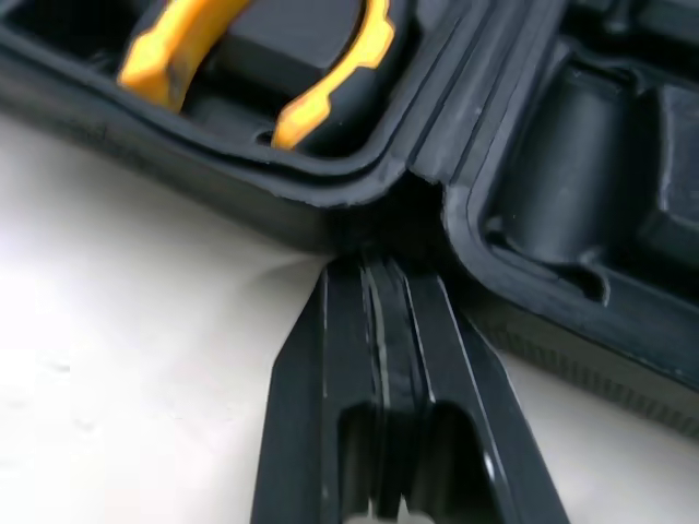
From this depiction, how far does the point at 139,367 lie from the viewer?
0.298ft

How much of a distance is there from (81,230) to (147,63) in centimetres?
4.2

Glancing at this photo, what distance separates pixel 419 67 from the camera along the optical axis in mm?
84

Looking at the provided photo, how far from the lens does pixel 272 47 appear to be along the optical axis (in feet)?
0.315

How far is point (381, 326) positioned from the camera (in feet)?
0.203

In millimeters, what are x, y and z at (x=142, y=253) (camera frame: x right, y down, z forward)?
(-48, -2, 99)

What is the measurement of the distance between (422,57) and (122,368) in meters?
0.090

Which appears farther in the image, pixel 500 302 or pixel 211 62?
pixel 211 62

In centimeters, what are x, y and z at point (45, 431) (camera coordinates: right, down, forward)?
(-6.1, 3.4, 8.5)

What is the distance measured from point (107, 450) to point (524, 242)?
96mm

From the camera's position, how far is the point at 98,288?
0.316 ft

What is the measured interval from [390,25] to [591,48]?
67 mm

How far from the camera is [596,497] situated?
0.081 metres

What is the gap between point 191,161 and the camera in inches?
2.93

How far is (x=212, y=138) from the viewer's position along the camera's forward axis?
2.85 inches

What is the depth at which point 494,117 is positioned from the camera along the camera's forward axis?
8.2 cm

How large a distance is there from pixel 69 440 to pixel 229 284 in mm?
44

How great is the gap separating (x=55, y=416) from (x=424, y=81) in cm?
10.0

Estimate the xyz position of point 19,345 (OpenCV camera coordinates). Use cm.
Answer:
(-7.2, 1.8, 9.2)
